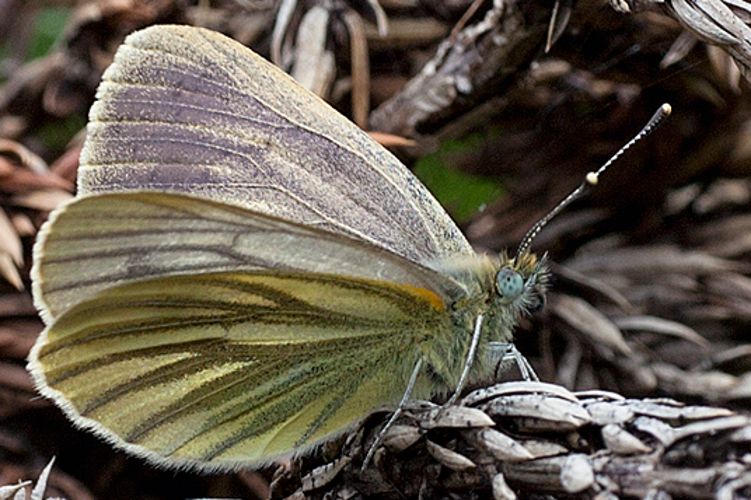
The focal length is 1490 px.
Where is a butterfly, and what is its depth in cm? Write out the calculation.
Pixel: (251, 265)
Endpoints: (58, 210), (512, 353)
Size in the image = sqrt((512 - 58)^2 + (353 - 210)^2) = 476 px
Physical size ≈ 2.3 cm
Distance from the camera = focal length * physical size / size in the image = 1490 * 2.3 / 476 = 7.2 cm
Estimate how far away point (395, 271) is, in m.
0.071
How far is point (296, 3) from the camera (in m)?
0.079
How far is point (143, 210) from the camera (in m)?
0.068
